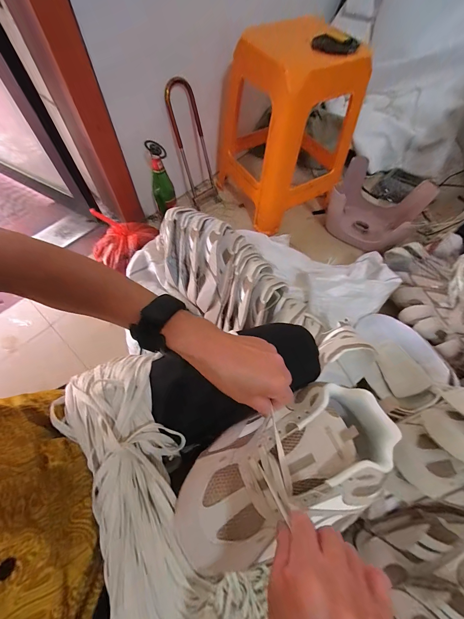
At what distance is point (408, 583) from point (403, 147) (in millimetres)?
1389

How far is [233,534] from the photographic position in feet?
0.86

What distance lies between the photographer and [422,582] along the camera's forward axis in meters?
0.41

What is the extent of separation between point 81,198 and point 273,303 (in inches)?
28.68

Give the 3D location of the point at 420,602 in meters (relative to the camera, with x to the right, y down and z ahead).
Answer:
(0.303, 0.470, 0.410)

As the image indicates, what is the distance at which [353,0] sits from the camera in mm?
1005

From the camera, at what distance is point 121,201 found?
1.04m

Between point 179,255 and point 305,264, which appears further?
point 305,264

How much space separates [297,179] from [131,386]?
1.10 metres

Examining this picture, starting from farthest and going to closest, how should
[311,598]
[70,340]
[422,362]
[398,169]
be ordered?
[398,169] → [70,340] → [422,362] → [311,598]

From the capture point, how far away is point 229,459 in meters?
0.29

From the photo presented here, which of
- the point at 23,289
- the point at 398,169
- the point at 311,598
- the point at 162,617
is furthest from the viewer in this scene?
the point at 398,169

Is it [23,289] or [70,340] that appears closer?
[23,289]

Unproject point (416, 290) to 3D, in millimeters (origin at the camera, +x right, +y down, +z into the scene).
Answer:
(537, -55, 746)

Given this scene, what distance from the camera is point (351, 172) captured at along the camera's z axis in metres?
0.98

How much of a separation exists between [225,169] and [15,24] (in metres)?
0.72

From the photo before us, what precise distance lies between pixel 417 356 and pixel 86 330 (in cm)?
90.4

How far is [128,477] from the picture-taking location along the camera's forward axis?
0.925 feet

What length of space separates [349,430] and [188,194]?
3.188 ft

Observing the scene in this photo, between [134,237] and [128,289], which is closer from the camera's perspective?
[128,289]

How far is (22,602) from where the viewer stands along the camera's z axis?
0.659 feet

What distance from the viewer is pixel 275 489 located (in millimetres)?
272

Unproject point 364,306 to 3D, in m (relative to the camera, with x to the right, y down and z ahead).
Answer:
(0.367, -0.009, 0.711)
